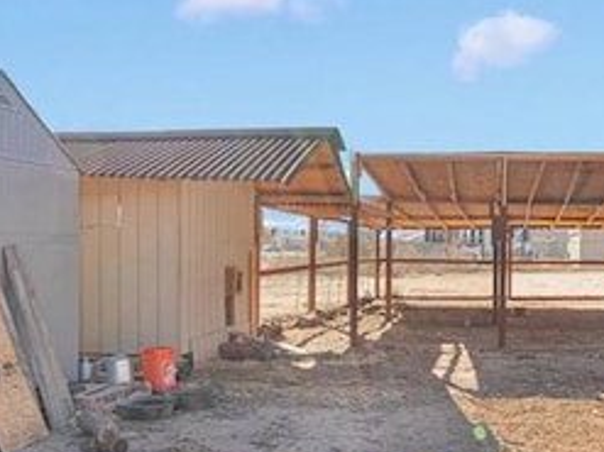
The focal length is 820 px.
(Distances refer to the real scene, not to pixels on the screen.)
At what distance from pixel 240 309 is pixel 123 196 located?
3094 mm

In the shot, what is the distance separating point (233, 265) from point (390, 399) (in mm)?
4659

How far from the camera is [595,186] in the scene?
13986mm

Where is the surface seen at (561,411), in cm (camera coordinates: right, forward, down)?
(260, 802, 186)

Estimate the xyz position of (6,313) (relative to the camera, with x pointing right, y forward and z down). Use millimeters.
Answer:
(-2655, 7685, 801)

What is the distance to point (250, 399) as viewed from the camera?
29.3 ft

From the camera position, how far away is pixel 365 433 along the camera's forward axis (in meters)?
7.26

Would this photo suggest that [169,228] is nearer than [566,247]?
Yes

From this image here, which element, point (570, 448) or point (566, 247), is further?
point (566, 247)

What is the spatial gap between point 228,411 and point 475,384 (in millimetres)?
3034

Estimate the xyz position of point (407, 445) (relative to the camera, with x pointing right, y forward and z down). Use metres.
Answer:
(0.89, 6.81, 1.84)

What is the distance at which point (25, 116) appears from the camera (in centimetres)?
848

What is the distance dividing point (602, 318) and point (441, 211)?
13.9 feet

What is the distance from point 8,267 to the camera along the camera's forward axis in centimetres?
806

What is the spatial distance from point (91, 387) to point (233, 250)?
4310 millimetres

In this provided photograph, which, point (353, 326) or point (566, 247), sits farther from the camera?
point (566, 247)

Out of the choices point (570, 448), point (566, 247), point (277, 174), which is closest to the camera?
point (570, 448)

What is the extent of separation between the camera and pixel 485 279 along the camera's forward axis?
28917 mm

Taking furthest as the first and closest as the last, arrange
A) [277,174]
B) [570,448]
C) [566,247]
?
[566,247]
[277,174]
[570,448]

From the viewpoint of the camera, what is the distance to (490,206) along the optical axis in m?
16.9

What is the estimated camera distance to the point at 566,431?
7.22 metres

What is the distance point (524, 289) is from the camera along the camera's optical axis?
2641 centimetres

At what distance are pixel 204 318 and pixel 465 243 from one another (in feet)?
102
